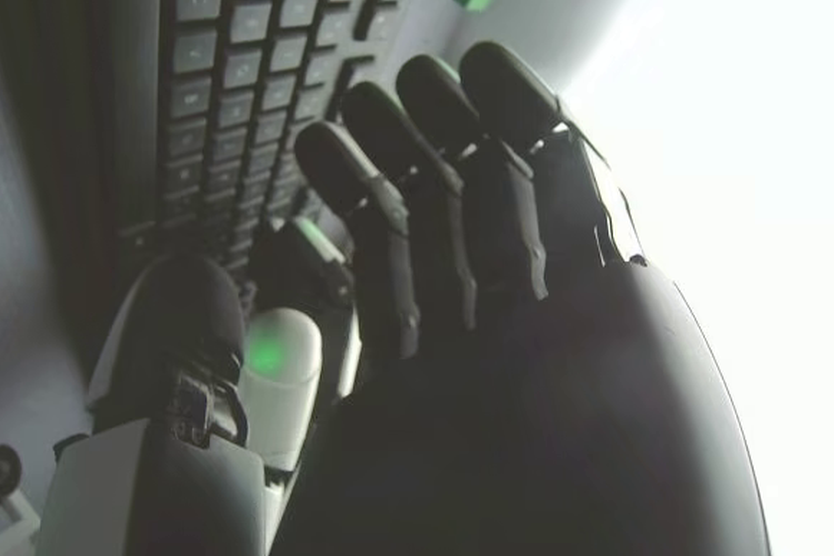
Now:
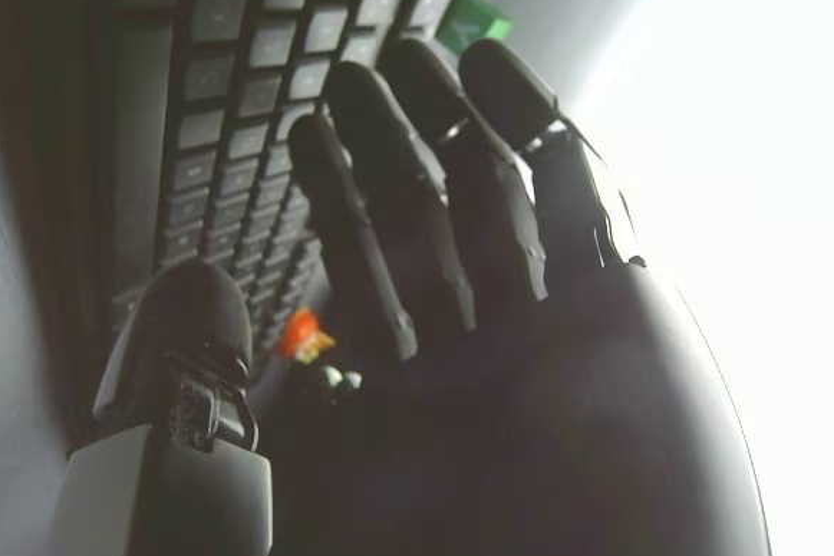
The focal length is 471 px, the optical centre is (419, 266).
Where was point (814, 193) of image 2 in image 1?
[820, 137]
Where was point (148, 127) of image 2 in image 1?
[143, 47]
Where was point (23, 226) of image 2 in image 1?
[30, 152]
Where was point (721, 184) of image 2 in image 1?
[726, 131]
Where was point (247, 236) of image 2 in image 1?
[248, 175]
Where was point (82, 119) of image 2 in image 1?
[79, 37]
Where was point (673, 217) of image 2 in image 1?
[678, 167]
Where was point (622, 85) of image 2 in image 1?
[625, 31]
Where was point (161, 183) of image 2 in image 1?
[159, 110]
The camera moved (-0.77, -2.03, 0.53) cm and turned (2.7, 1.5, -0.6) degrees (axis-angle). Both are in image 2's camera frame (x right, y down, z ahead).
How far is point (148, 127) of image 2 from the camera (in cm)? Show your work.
In image 1: (143, 47)
Lens distortion: small
Corrected for the turn = (143, 47) rotated by (-2.7, -1.5, 0.6) degrees = (134, 67)
Parallax in y = 67 − 127 = -60 px
Pixels from centre = 67 − 266 = -199 px
Depth = (focal length × move down − pixels from centre × move ahead) / parallax = (471 × (-2.03) − (-199) × 0.53) / (-60) = (-956.13 − (-105.47)) / (-60) = -850.66 / (-60) = 14.2 cm
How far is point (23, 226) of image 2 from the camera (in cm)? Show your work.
In image 1: (30, 152)
Lens distortion: small
Corrected for the turn = (30, 152) rotated by (-2.7, -1.5, 0.6) degrees = (14, 169)
Parallax in y = 169 − 226 = -57 px
Pixels from centre = 169 − 266 = -97 px
Depth = (focal length × move down − pixels from centre × move ahead) / parallax = (471 × (-2.03) − (-97) × 0.53) / (-57) = (-956.13 − (-51.41)) / (-57) = -904.72 / (-57) = 15.9 cm
